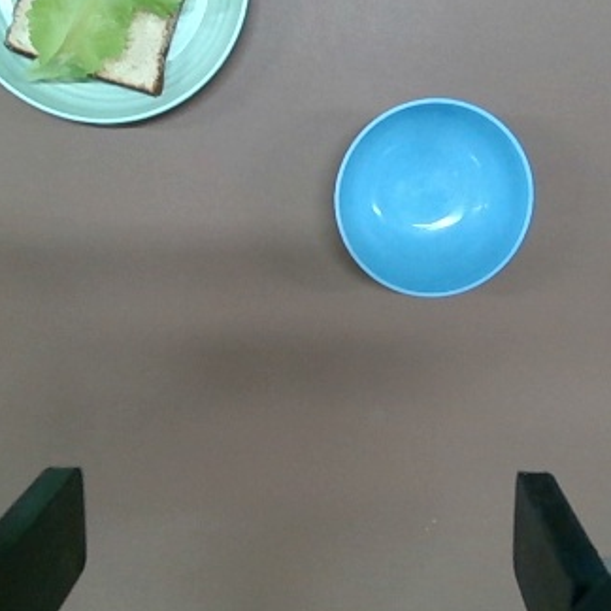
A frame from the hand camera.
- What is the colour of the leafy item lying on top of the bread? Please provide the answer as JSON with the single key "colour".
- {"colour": "green"}
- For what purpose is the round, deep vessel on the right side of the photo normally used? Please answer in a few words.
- Holding food or liquids
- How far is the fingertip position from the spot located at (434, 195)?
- 382 millimeters
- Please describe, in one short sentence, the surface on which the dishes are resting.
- The dishes are resting on a plain, flat, brownish-grey surface.
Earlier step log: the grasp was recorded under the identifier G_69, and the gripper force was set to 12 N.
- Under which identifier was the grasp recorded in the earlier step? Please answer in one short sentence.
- The grasp was recorded under the identifier G_69.
